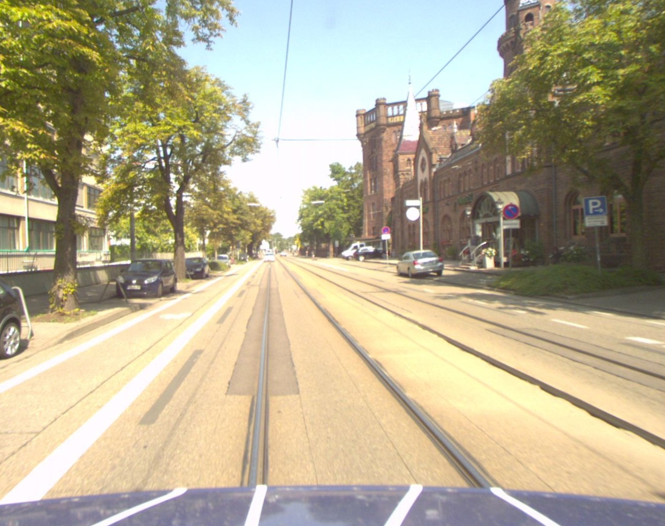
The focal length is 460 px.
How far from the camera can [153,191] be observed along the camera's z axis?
1009 inches

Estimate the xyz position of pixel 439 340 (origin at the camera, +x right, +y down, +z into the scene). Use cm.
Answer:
(183, 138, 866)

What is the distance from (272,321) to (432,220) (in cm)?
3409

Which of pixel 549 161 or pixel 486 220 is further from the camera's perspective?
pixel 486 220

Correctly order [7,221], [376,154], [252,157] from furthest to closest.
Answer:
[376,154]
[7,221]
[252,157]

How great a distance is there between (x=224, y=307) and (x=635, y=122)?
12725 millimetres

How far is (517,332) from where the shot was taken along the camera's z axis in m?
9.34

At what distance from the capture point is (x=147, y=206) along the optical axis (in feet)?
84.5

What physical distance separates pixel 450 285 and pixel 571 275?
20.9 feet

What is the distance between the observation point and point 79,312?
12.6 m

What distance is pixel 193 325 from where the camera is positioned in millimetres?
10510

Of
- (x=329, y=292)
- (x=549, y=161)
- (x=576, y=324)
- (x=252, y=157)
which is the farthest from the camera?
(x=252, y=157)

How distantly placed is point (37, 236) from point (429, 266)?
32.1 metres

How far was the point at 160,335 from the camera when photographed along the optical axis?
943cm

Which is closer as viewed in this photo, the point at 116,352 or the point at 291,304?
the point at 116,352

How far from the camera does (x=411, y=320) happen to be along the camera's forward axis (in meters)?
10.9

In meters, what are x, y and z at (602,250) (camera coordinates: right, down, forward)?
(11.84, -0.57, 22.80)

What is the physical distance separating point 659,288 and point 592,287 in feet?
9.73

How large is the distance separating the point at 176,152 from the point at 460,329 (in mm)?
17917

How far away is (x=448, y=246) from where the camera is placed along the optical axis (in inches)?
1602

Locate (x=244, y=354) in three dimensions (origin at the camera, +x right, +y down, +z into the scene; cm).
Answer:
(-151, 150, 741)

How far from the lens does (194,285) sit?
2317 cm

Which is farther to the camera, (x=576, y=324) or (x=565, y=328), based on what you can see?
(x=576, y=324)
